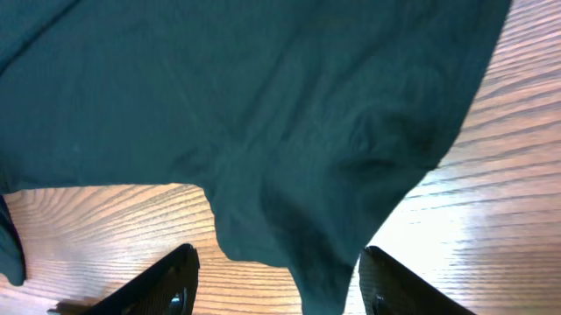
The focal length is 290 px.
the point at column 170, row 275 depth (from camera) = 72 millimeters
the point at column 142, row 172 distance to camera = 296 millimeters
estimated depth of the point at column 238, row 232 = 249 millimeters
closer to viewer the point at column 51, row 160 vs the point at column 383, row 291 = The point at column 383, row 291
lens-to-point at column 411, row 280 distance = 67 millimeters
